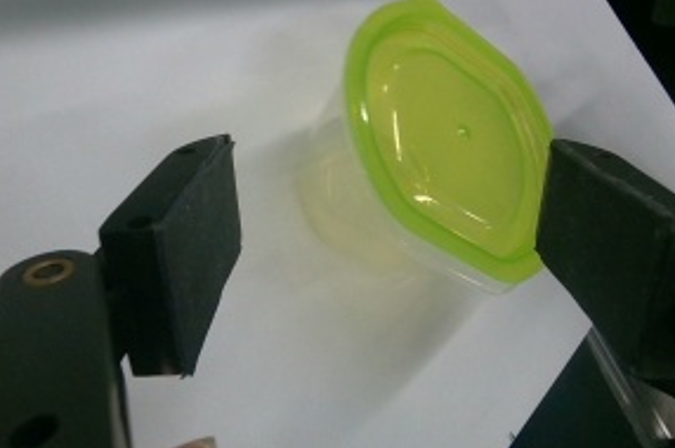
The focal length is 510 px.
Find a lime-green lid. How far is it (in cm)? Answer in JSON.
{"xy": [444, 112], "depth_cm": 18.4}
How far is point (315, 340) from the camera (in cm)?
18.6
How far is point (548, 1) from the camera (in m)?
0.42
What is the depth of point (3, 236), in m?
0.14
